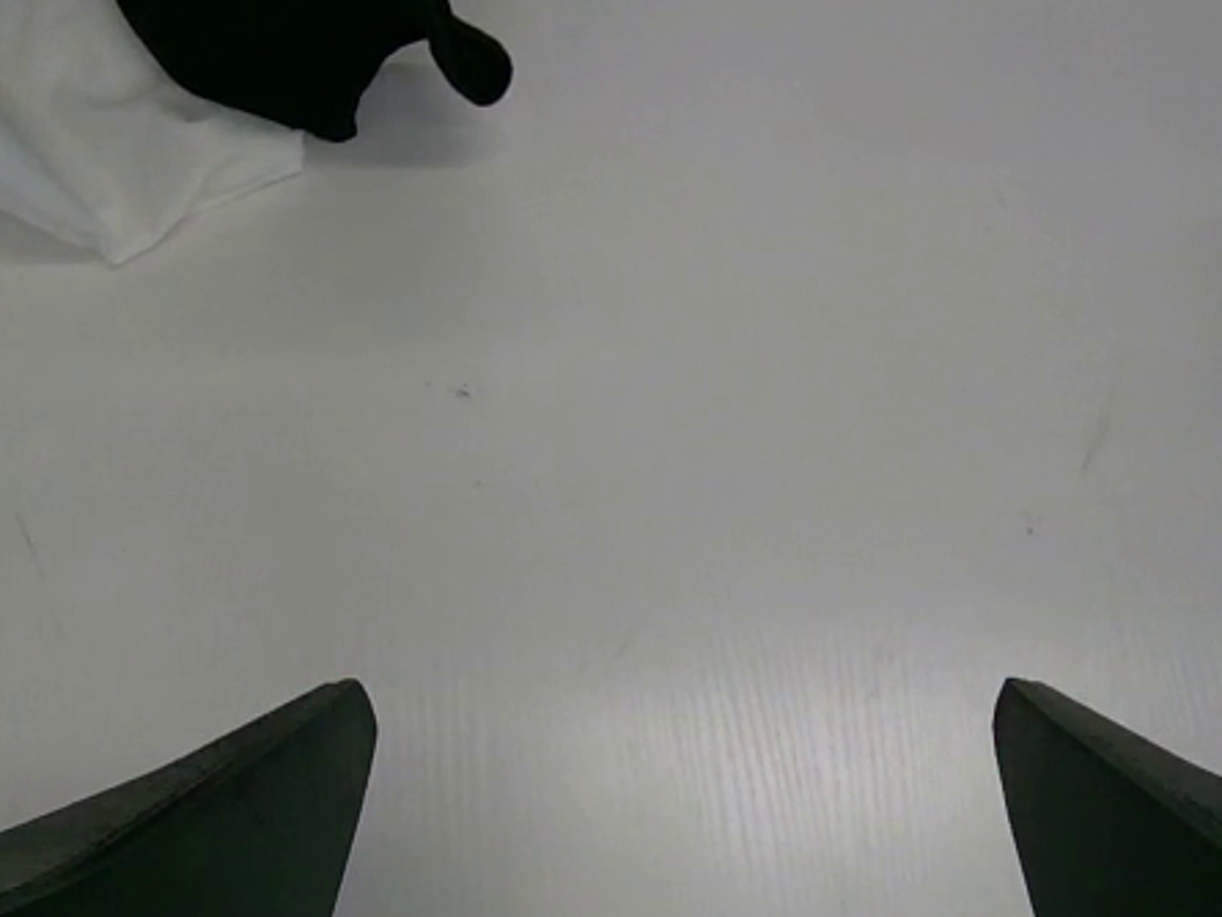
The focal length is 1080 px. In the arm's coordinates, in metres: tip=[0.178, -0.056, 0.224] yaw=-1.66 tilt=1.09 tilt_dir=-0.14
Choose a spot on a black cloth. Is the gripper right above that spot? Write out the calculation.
Black cloth: at (275, 4)
Spot straight below the gripper: (624, 761)
Gap right in the picture ~ -0.119 m
Gap up in the picture ~ 0.241 m
Picture right, in the arm's axes = (cos(yaw), sin(yaw)) = (cos(-1.66), sin(-1.66)) = (-0.089, -0.996)
Picture up, in the arm's axes = (-sin(yaw), cos(yaw)) = (0.996, -0.089)
Move = gap right * picture right + gap up * picture up = -0.119 * (-0.089, -0.996) + 0.241 * (0.996, -0.089) = (0.251, 0.097) m
Goal = tip + move = (0.178, -0.056) + (0.251, 0.097) = (0.429, 0.041) m
Distance to move = sqrt(0.251**2 + 0.097**2) = 0.269 m
Lined up (within 0.02 m)? 0.269 >= 0.02, so no
